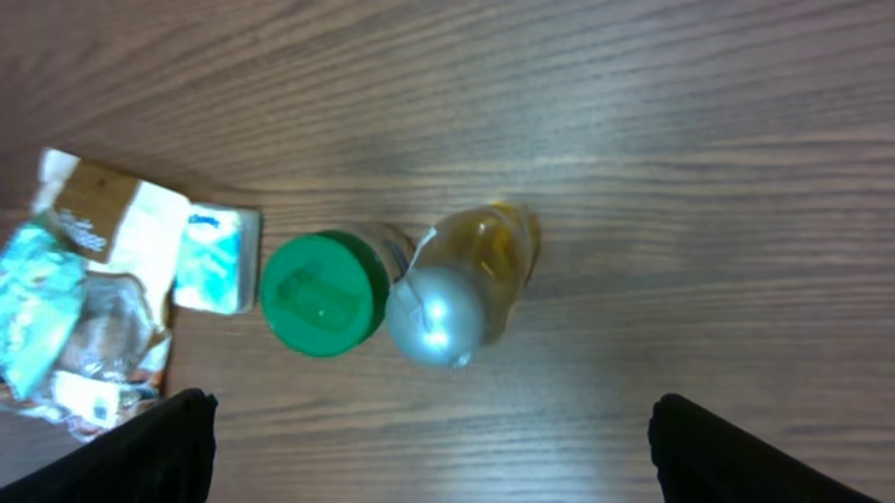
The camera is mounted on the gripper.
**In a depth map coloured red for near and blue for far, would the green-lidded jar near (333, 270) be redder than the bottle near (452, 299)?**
no

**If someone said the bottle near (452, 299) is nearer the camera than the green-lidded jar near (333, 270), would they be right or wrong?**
right

